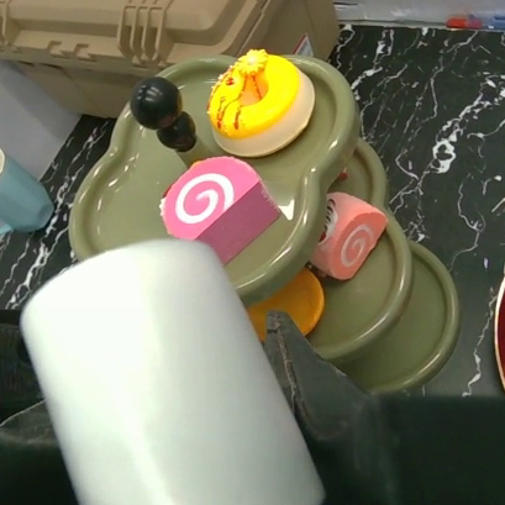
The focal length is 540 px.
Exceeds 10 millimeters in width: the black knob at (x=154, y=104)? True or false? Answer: True.
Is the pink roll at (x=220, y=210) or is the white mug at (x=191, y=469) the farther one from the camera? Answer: The pink roll.
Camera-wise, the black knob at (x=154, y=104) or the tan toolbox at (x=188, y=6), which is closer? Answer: The black knob.
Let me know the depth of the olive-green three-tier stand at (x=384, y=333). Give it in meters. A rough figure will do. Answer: Around 0.37 meters.
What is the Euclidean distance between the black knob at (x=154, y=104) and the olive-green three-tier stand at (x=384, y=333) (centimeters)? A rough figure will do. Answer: Around 21 centimeters.
